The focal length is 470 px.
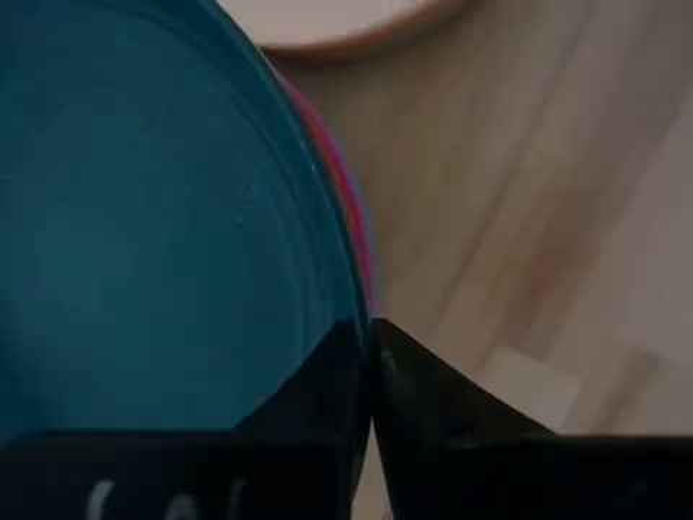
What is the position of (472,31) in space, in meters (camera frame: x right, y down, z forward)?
(0.056, -0.103, 0.212)

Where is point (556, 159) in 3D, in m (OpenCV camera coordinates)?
(0.091, -0.044, 0.208)

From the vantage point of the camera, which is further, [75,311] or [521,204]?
[521,204]

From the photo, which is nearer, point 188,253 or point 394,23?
point 188,253

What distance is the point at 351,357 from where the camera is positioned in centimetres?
8.5

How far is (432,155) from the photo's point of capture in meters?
0.223

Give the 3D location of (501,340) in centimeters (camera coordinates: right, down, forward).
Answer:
(7.2, 3.8, 22.1)

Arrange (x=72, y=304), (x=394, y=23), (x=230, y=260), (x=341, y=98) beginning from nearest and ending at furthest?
(x=230, y=260) → (x=72, y=304) → (x=394, y=23) → (x=341, y=98)

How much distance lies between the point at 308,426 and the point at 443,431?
18 millimetres

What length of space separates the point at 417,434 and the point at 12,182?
157 mm

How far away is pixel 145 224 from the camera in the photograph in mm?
139

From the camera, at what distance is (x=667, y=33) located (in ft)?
0.629

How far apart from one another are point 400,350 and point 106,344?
0.113 m

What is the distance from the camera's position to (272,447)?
0.116 feet

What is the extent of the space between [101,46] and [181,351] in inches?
3.60

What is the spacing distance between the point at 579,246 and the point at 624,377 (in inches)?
2.40

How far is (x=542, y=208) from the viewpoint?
8.31 inches

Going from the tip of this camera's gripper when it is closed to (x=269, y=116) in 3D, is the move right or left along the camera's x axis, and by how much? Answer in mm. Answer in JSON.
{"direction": "left", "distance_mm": 25}

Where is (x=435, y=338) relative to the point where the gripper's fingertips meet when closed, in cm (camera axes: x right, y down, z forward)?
(3.8, 1.8, 12.1)

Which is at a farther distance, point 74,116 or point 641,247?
point 641,247

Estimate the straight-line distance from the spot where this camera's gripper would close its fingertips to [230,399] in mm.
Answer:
56

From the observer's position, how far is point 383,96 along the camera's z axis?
0.741ft

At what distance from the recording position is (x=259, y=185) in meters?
0.122

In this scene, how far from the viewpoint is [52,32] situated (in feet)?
0.431

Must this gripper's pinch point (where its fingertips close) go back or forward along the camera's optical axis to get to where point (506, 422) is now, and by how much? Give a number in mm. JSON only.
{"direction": "back", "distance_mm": 47}

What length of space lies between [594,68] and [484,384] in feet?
0.484

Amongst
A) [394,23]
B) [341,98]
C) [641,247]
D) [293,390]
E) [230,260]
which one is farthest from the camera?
[341,98]
